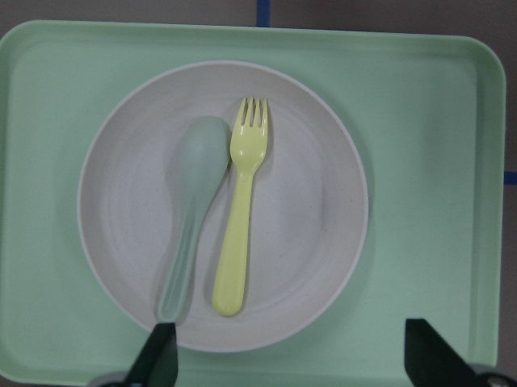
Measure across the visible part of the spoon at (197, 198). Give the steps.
Physical span: about 14.7 cm
Edges: (181, 313), (210, 116)
Apparent span = sqrt((210 - 181)^2 + (313 - 116)^2) = 199 px
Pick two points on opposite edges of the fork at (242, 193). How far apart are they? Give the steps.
Physical span: about 16.2 cm
Edges: (228, 315), (254, 97)
Apparent span = sqrt((254 - 228)^2 + (315 - 97)^2) = 220 px
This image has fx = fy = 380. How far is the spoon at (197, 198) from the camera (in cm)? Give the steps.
Distance = focal length * physical span / apparent span = 380 * 14.7 / 199 = 28.1 cm
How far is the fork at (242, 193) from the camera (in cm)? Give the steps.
Distance = focal length * physical span / apparent span = 380 * 16.2 / 220 = 28.0 cm
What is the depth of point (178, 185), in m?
0.277
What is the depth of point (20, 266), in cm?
28.1
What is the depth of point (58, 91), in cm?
28.3
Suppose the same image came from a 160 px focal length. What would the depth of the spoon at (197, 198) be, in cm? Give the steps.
Distance = focal length * physical span / apparent span = 160 * 14.7 / 199 = 11.8 cm
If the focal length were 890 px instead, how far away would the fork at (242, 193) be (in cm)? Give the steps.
Distance = focal length * physical span / apparent span = 890 * 16.2 / 220 = 65.5 cm
